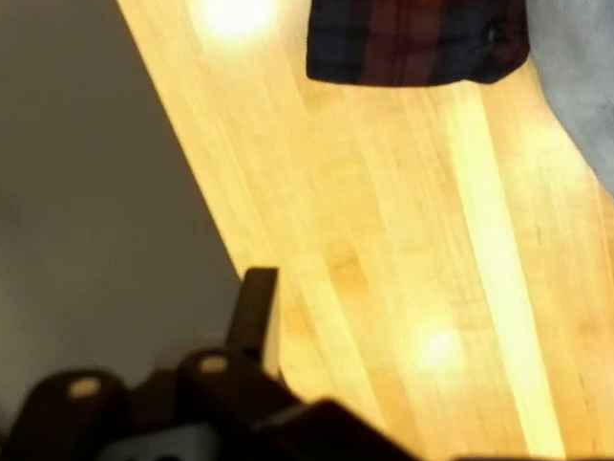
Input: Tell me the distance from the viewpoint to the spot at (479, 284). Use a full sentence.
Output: From the lens, the spot at (479, 284) is about 46.0 cm away.
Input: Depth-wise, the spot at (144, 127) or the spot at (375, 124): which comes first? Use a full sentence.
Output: Of the spot at (375, 124) and the spot at (144, 127), the one nearer the lens is the spot at (375, 124).
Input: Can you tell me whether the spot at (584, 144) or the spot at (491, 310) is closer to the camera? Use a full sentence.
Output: Of the spot at (491, 310) and the spot at (584, 144), the one nearer the lens is the spot at (584, 144).
